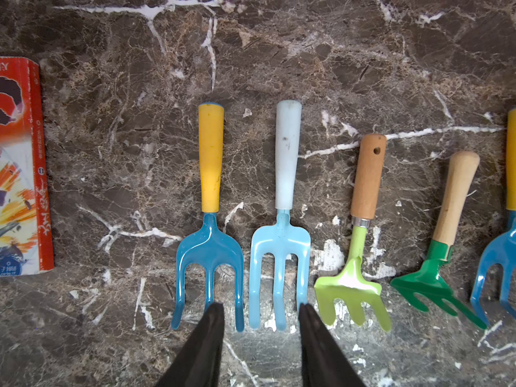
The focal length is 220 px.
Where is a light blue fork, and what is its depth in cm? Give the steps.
Location: (281, 239)
Opposite edges: (276, 327), (288, 100)
Size in pixels = sqrt((288 - 276)**2 + (327 - 100)**2) = 227 px
Physical size ~ 21.4 cm
Depth = focal length * physical size / size in pixels = 220 * 21.4 / 227 = 20.7 cm
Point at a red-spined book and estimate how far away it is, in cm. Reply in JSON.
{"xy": [4, 213], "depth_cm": 21.6}
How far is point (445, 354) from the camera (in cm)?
24.3
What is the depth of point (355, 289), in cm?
23.5
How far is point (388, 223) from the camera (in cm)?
23.9
